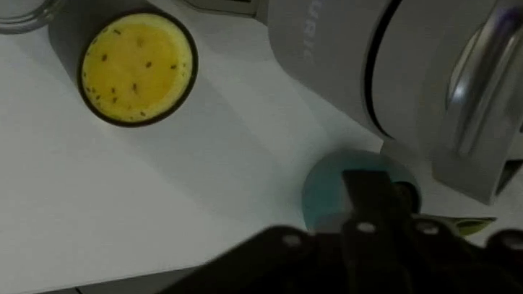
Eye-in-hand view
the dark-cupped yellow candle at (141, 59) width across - 8.7 centimetres
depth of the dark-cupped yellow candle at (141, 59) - 38.8 centimetres
